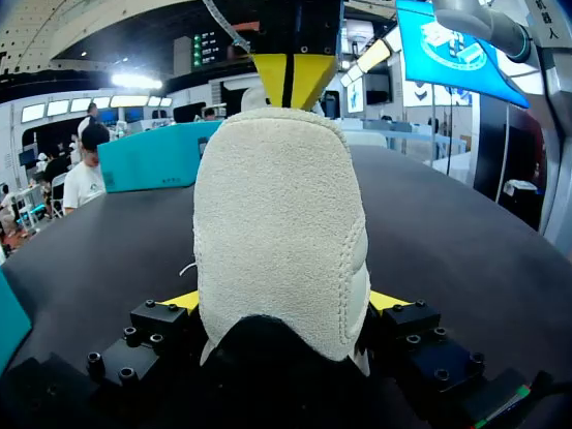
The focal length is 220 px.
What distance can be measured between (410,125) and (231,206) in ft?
8.205

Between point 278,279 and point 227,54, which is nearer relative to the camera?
point 278,279

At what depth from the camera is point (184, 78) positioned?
5068mm

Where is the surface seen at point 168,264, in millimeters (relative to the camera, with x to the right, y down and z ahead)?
(-118, 51, 194)

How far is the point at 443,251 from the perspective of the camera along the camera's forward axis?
18.5cm

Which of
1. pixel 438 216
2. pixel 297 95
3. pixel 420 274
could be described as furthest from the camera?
pixel 438 216

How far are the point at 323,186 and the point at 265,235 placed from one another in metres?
0.023

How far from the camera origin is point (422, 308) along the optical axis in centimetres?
7.0

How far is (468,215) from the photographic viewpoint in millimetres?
250

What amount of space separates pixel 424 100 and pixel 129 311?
463.8 cm

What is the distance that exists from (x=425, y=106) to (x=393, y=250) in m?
4.411

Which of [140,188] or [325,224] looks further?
[140,188]

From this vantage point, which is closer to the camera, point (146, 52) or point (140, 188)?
point (140, 188)

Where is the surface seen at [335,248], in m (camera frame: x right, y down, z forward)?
(0.015, 0.010, 0.064)

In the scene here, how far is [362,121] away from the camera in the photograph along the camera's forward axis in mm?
2031

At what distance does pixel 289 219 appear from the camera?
0.064 m

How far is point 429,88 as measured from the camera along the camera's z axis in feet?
9.387

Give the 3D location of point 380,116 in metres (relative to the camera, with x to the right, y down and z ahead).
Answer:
(2.410, -2.496, 4.825)

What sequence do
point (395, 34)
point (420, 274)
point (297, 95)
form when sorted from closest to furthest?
point (297, 95), point (420, 274), point (395, 34)

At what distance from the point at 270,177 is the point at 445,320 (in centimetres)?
15.3

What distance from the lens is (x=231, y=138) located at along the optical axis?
0.068 meters

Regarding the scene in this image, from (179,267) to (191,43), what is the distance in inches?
281.64

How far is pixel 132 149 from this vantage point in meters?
0.409
